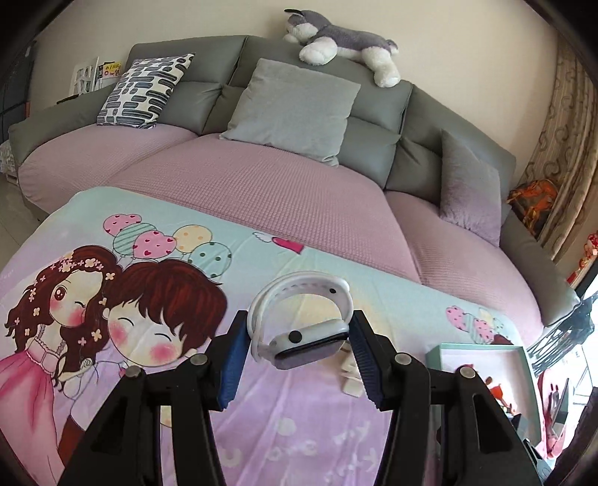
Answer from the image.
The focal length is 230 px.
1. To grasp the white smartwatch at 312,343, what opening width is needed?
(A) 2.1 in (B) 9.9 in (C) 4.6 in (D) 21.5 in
A
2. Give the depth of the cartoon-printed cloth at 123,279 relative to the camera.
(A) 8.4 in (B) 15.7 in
A
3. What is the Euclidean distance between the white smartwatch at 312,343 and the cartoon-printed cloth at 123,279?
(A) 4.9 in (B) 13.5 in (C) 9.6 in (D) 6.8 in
C
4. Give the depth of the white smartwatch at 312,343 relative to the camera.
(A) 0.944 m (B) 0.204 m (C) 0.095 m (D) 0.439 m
C
